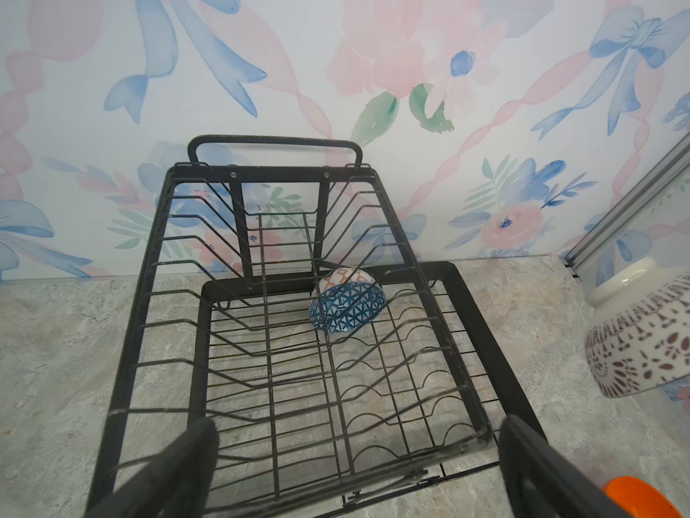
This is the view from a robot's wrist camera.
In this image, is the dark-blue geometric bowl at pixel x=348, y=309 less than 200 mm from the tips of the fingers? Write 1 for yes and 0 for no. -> 0
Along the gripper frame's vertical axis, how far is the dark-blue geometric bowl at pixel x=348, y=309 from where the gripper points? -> down 143 mm
